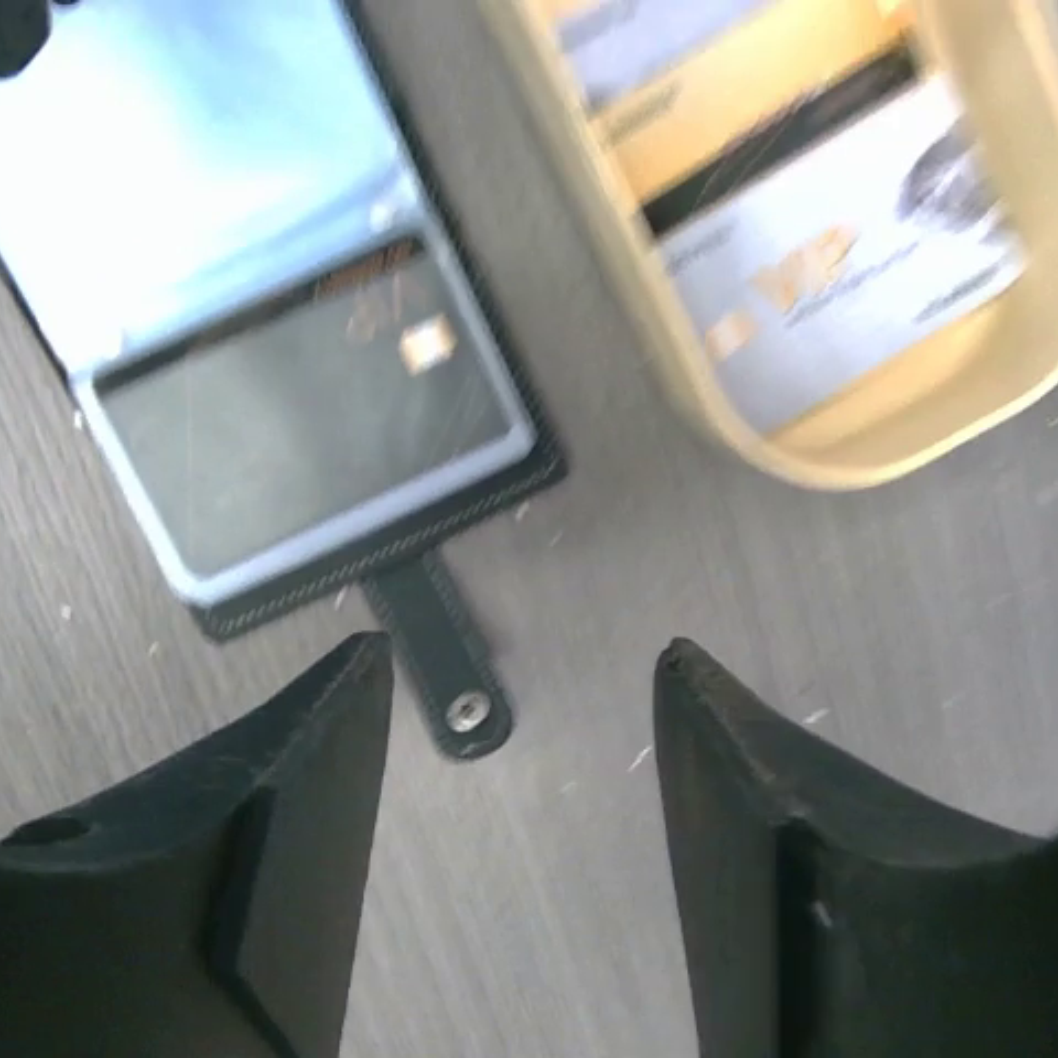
Prompt: How long is the dark grey credit card at pixel column 318, row 430 physically, in metres? Tell me briefly.
Response: Roughly 0.087 metres.

Prompt: How wide does the hand have to open to take the dark grey credit card at pixel column 318, row 430, in metres? Tell me briefly.
Response: Roughly 0.053 metres.

